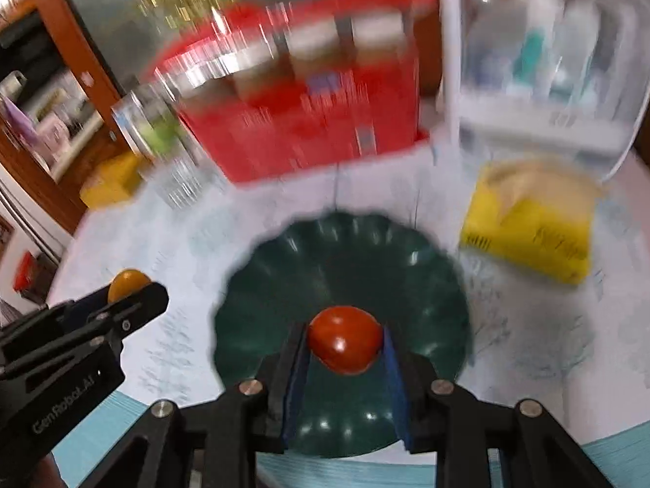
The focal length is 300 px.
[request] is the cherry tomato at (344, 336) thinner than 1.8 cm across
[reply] No.
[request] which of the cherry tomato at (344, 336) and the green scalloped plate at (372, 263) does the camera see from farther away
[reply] The green scalloped plate.
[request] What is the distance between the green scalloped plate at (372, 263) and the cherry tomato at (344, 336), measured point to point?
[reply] Approx. 19.1 cm.
